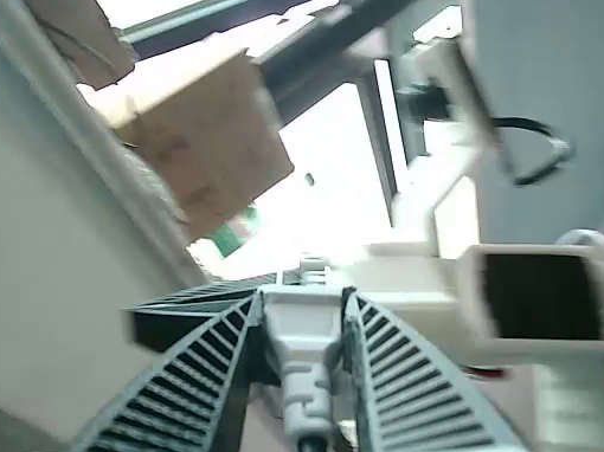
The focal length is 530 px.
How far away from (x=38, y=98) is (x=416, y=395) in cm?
49.0

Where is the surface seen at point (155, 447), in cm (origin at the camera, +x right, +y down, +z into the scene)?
(-2.3, 3.4, 8.3)

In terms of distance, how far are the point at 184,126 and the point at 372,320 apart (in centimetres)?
53.0

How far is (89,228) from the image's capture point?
563 millimetres

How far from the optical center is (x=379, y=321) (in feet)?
0.366

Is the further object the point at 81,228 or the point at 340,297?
the point at 81,228

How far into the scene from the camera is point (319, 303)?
0.131 meters

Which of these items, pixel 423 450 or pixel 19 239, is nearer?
pixel 423 450

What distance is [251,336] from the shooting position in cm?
11.7

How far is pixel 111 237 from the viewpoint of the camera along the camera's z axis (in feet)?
1.922

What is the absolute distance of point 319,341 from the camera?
0.393ft

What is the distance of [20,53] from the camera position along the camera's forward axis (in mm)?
454

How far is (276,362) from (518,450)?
58 millimetres

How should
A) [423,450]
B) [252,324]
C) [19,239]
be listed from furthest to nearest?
1. [19,239]
2. [252,324]
3. [423,450]

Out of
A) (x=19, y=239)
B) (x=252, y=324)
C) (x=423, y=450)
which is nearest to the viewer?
(x=423, y=450)

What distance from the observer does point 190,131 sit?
612mm

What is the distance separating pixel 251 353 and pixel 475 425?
0.050 m

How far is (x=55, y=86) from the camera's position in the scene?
1.571 ft

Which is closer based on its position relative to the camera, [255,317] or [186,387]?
[186,387]

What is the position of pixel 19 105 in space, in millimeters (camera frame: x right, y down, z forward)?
(-247, -105, 472)

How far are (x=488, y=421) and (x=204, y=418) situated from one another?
0.046 meters

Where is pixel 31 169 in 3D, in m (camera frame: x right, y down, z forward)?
(-0.249, -0.052, 0.496)
